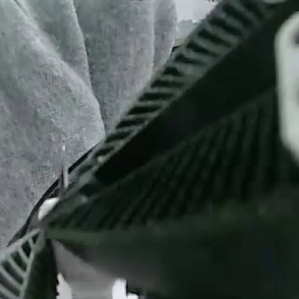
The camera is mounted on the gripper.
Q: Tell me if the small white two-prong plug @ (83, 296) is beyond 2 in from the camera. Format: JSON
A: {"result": true}
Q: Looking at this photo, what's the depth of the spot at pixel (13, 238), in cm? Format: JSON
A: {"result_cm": 36.9}
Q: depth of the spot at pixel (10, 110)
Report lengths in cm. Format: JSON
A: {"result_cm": 36.4}
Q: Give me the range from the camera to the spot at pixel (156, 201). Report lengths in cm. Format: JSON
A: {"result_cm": 7.3}
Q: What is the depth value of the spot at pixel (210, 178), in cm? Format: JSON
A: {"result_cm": 6.6}
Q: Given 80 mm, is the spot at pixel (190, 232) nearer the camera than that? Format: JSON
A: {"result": true}
